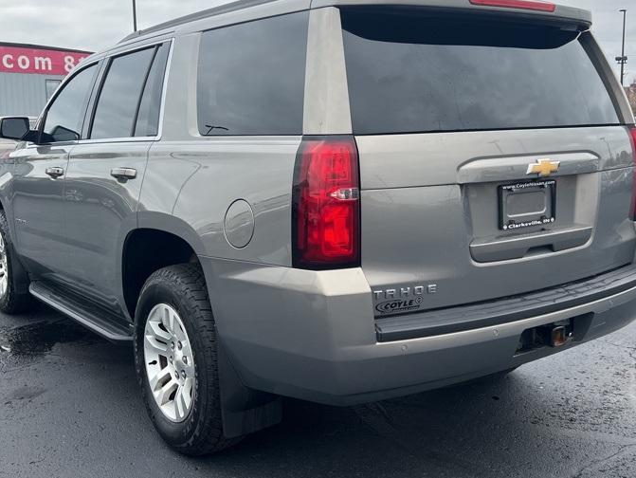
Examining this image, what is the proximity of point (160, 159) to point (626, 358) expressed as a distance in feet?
10.2

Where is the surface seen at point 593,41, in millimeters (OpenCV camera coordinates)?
(1336, -960, 3588)

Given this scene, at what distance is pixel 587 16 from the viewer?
3435 millimetres

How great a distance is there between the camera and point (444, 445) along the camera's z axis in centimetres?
339

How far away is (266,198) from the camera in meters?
2.70

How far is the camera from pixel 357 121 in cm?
266

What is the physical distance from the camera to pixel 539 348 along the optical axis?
3.00 meters

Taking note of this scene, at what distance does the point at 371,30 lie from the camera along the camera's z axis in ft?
9.18

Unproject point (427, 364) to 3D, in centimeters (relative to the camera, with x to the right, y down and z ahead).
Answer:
(39, 45, 266)

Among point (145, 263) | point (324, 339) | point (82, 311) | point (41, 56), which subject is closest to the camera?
point (324, 339)

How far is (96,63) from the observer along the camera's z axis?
4501 mm

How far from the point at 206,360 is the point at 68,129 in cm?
231

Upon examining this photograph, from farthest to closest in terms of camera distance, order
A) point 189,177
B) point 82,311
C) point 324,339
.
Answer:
1. point 82,311
2. point 189,177
3. point 324,339

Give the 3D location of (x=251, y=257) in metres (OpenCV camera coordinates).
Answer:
(-0.25, 0.07, 2.75)

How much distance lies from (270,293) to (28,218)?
291 cm

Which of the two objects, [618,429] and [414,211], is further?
[618,429]

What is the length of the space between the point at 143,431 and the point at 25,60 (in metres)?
27.1

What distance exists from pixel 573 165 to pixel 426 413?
1446mm

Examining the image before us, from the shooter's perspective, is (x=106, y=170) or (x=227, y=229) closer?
(x=227, y=229)

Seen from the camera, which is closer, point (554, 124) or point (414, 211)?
point (414, 211)

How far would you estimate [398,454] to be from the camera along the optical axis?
3.30 meters

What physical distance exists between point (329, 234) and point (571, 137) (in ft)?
4.11

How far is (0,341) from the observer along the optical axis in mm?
5043
